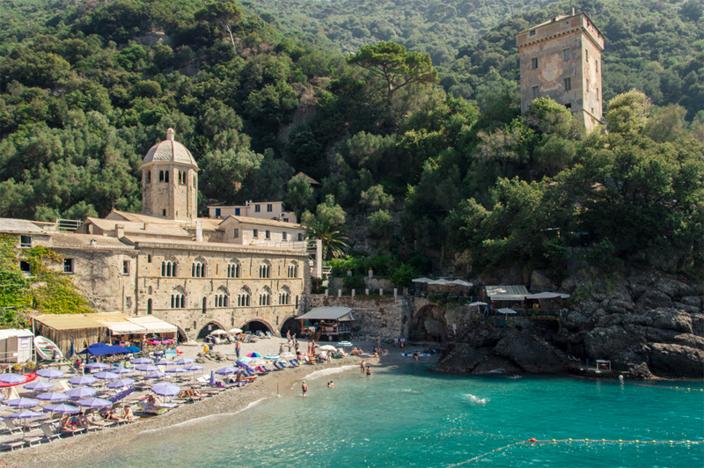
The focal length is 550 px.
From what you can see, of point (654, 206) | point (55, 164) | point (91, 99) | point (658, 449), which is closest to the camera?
point (658, 449)

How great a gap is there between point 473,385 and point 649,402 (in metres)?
8.42

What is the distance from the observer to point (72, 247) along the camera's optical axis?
31.4 meters

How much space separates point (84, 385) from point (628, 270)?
33.1 m

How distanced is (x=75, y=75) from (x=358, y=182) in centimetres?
4427

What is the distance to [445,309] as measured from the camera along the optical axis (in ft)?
129

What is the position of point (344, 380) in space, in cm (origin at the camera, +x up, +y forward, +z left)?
(-825, 3091, 42)

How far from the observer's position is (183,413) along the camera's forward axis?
23359 millimetres

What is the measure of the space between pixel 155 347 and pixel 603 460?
2402 cm

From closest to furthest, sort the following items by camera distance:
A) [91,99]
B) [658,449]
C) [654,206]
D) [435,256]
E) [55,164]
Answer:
[658,449]
[654,206]
[435,256]
[55,164]
[91,99]

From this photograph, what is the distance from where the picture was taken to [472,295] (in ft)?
133

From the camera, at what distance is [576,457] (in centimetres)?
2012

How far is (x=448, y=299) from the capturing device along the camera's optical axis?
3941 cm

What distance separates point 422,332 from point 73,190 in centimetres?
3525

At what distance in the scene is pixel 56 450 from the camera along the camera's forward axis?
18.6 meters

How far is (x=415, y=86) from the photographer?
62.8m

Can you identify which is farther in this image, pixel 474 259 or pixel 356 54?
pixel 356 54

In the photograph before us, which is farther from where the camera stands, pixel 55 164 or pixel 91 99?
pixel 91 99

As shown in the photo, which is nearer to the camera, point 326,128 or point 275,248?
point 275,248

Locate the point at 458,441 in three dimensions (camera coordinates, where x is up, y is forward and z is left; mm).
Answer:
(-8081, 21391, -4135)

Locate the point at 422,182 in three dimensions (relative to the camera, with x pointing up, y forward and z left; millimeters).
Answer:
(4387, 46750, -6037)

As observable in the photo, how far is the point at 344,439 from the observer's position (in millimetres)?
21422

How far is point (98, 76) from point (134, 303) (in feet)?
171
